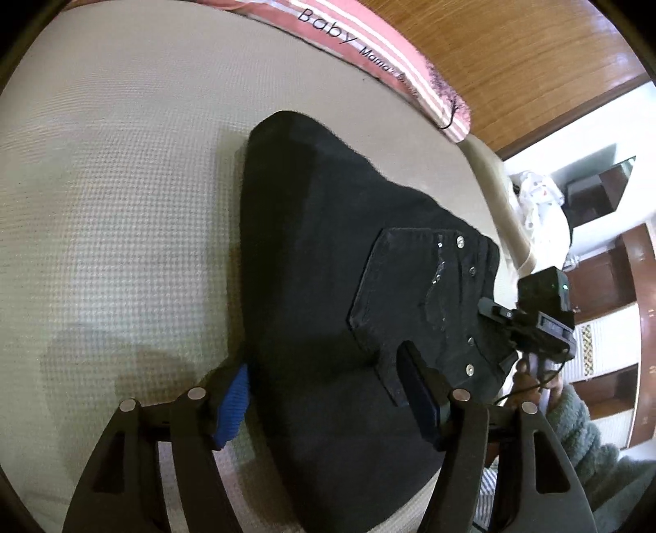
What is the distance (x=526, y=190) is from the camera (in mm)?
840

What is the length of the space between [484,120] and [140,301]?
89.3 centimetres

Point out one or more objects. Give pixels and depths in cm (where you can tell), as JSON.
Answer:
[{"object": "pink striped bolster", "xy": [369, 53]}, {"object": "wide beige mattress", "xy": [123, 205], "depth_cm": 9.0}]

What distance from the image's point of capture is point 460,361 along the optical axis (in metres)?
0.17

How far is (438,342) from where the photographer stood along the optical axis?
0.529 feet

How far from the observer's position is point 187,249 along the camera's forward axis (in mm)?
108

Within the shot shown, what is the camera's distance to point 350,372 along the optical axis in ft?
0.38

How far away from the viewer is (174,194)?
109 millimetres

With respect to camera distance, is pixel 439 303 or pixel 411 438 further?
pixel 439 303

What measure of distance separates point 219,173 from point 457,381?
22.1 centimetres

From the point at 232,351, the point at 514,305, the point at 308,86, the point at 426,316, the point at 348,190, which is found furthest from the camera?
the point at 514,305

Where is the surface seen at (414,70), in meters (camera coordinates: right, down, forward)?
(0.154, -0.373, 0.322)

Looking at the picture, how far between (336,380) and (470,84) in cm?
77.6

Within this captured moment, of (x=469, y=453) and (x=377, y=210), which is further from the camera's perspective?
(x=377, y=210)

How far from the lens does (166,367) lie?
87mm

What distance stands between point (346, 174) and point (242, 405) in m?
0.12

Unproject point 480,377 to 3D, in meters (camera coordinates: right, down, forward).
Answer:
(0.134, 0.090, 0.182)

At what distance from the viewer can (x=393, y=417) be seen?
11.9 centimetres
